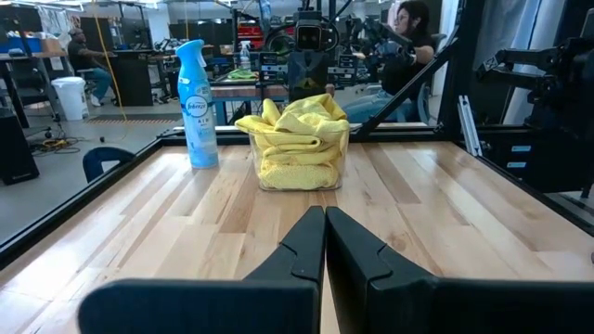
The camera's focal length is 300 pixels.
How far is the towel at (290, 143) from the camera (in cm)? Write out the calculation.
True span ≈ 15.4 cm
Edge pixels: (255, 147), (347, 139)
Apparent span = √((347 − 255)² + (147 − 139)²) = 92 px
Distance from the camera = focal length × true span ÷ apparent span = 300 × 15.4 ÷ 92 = 50.2 cm
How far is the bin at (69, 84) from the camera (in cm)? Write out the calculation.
True span ≈ 57.9 cm
Edge pixels: (67, 77), (72, 120)
Apparent span = √((72 − 67)² + (120 − 77)²) = 43 px
Distance from the camera = focal length × true span ÷ apparent span = 300 × 57.9 ÷ 43 = 404.0 cm
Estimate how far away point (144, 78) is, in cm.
466.1
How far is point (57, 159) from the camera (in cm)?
318.9
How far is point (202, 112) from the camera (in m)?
0.582
